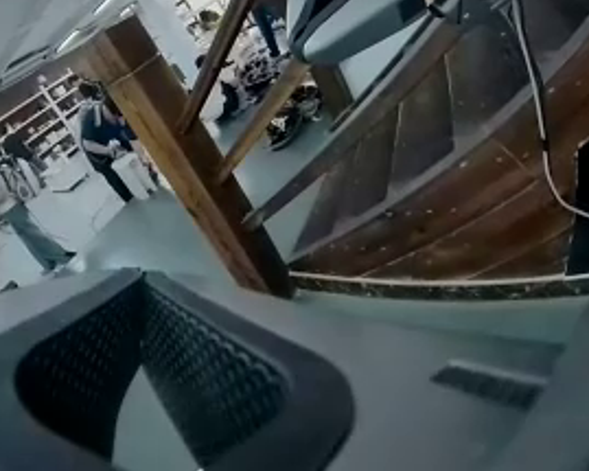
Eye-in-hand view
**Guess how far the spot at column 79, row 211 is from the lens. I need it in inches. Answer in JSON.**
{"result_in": 149.5}

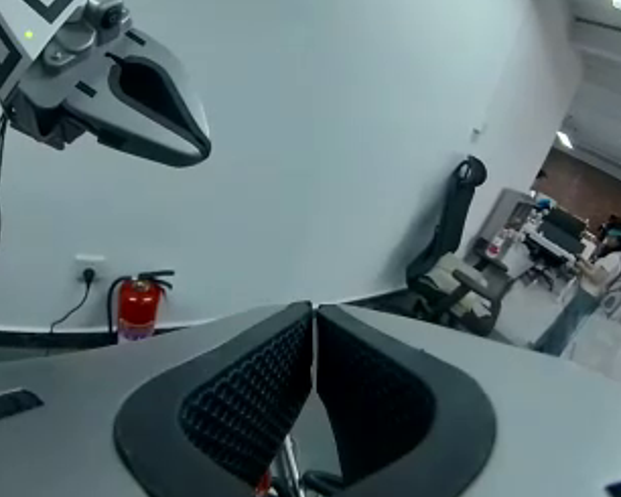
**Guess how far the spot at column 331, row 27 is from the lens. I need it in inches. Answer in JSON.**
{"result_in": 29.4}

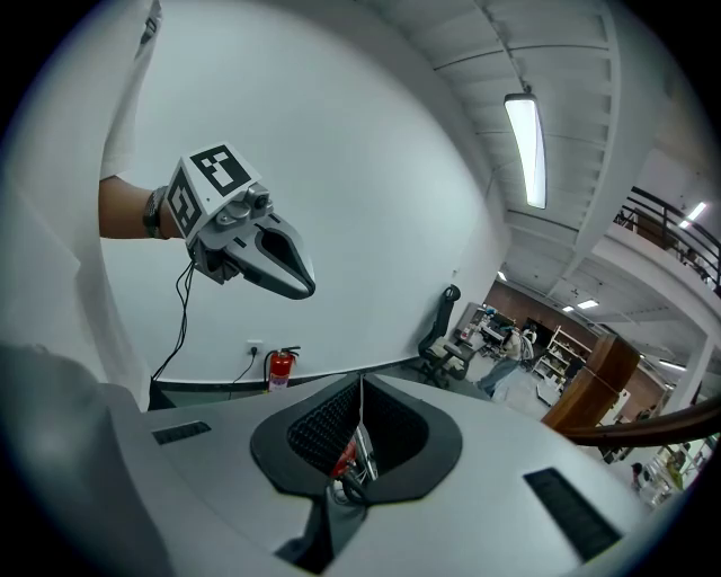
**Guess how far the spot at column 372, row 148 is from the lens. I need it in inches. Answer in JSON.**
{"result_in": 29.2}

